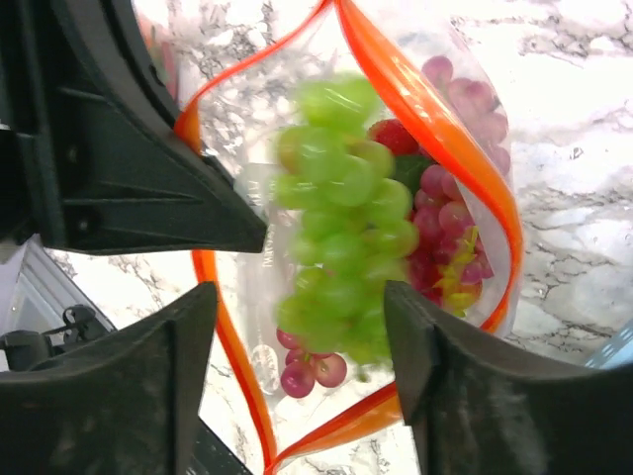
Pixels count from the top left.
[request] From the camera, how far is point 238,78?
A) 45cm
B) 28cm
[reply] A)
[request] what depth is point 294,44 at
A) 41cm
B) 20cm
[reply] A)
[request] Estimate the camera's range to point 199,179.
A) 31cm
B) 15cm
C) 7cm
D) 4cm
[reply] B)
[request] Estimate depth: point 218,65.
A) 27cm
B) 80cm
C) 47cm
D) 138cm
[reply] C)
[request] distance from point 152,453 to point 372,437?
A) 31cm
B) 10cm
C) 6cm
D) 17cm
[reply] A)
